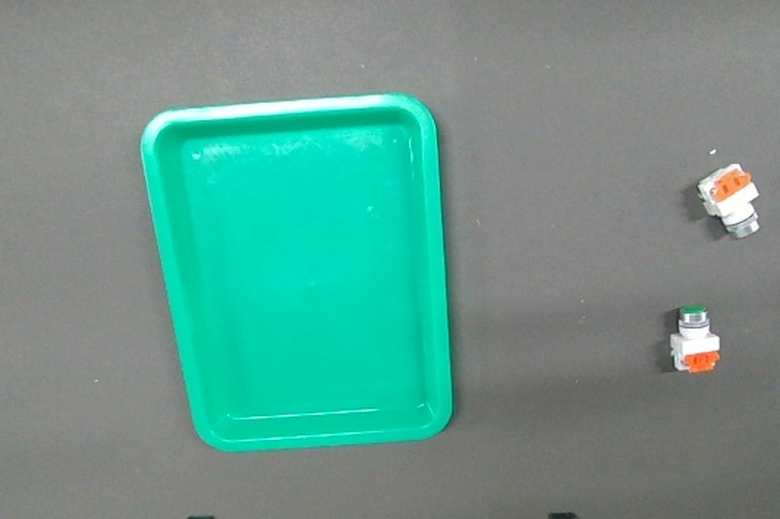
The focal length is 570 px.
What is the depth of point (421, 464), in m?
0.621
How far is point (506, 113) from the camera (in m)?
0.521
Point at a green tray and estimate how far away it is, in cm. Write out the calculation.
Position in the image: (296, 213)
Endpoints: (286, 101), (310, 446)
Span in the image = sqrt((310 - 286)**2 + (446 - 101)**2) = 346 px
Physical span ~ 33.1 cm
Depth = focal length * physical span / span in the image = 570 * 33.1 / 346 = 54.5 cm
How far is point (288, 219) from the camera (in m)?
0.545
